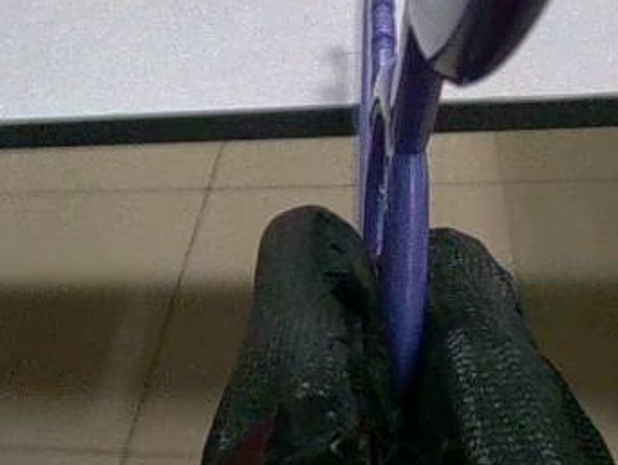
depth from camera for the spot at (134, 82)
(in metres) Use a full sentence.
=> The spot at (134, 82) lies at roughly 0.324m from the camera.
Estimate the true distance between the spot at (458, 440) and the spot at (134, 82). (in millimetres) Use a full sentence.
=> The estimated distance from the spot at (134, 82) to the spot at (458, 440) is 292mm.
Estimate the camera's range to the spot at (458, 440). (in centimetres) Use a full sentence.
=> The distance from the camera to the spot at (458, 440) is 6.0cm.
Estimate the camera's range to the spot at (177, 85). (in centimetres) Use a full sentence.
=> Seen from the camera, the spot at (177, 85) lies at a depth of 31.5cm.
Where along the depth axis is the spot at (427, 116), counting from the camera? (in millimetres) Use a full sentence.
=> The distance from the camera to the spot at (427, 116) is 75mm.
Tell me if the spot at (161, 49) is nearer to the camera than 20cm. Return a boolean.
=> false
